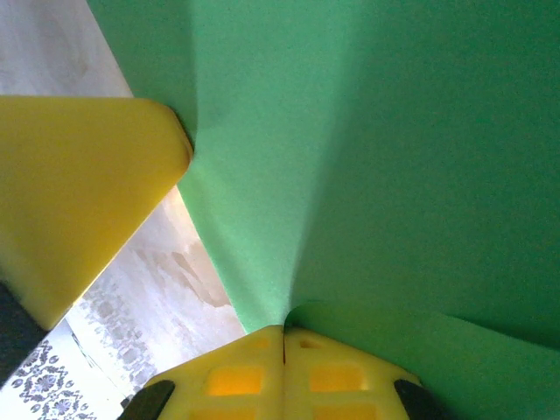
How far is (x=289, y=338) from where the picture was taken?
0.266 ft

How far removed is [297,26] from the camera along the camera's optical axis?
0.05 meters

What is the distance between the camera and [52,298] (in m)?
0.05

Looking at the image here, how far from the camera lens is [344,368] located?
0.230 ft

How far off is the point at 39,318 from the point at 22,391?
70.1cm

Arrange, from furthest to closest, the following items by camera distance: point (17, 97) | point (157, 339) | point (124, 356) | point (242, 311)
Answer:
1. point (124, 356)
2. point (157, 339)
3. point (242, 311)
4. point (17, 97)

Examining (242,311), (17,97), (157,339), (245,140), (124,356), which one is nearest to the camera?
(17,97)

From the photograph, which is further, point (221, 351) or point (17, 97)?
point (221, 351)

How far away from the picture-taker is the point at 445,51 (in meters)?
0.04

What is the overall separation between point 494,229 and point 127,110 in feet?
0.21

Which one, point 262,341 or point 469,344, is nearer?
point 469,344

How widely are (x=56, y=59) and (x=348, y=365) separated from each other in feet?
0.44

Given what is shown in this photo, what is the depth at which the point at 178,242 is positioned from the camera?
117 mm

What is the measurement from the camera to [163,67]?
79mm

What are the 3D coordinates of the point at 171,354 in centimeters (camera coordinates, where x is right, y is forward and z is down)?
(-6.2, 19.4, 8.0)

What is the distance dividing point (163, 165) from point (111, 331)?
287 mm

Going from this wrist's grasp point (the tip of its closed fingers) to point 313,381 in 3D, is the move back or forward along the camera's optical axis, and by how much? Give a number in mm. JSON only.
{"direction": "back", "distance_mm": 24}

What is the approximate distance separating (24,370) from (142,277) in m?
0.58

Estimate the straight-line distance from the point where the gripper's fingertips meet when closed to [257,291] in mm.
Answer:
15

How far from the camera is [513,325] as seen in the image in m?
0.05

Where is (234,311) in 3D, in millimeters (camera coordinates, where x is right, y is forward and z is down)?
(-15, 111, 31)

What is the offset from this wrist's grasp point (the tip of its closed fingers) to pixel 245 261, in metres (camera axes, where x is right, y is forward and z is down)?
(-0.010, -0.001, -0.023)

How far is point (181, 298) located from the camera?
0.458 ft

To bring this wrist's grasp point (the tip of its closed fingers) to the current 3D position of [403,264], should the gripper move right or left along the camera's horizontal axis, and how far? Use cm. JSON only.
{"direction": "right", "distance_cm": 2.0}

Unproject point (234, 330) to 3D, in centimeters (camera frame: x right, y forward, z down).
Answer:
(-1.6, 11.9, 4.0)

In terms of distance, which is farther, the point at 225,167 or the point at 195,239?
the point at 195,239

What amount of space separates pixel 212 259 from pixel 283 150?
52 millimetres
